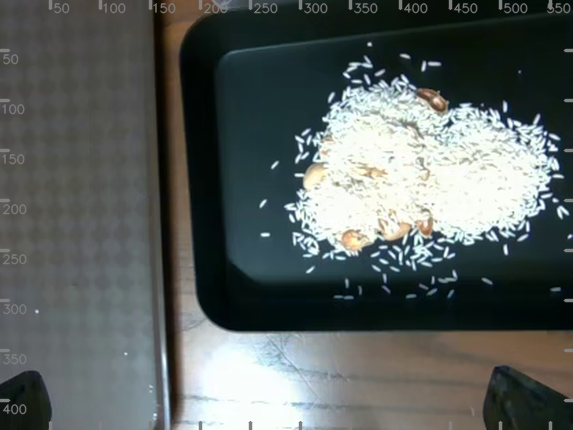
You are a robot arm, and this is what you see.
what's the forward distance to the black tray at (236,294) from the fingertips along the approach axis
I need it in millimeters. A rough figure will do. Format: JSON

{"value_mm": 193}

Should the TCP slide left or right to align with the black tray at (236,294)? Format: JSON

{"value": "left"}

